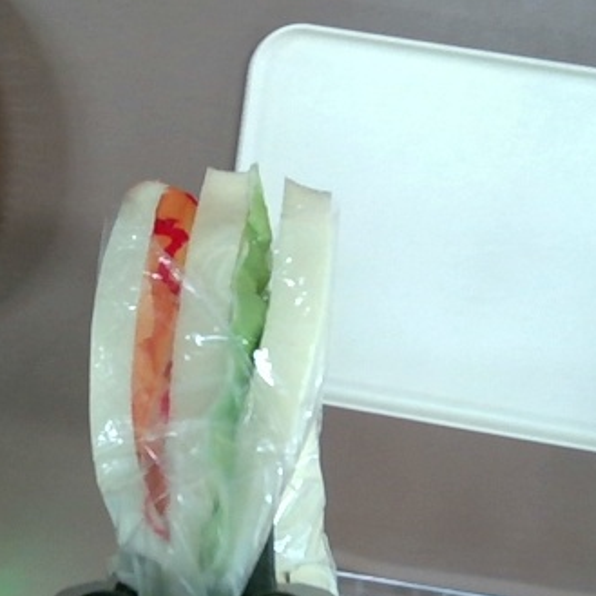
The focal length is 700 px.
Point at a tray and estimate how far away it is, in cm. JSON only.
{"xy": [529, 245], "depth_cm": 50.1}
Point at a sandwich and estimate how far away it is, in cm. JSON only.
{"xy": [201, 370], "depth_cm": 13.2}
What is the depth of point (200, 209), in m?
0.154
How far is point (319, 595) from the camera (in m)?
0.131
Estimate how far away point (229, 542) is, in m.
0.121
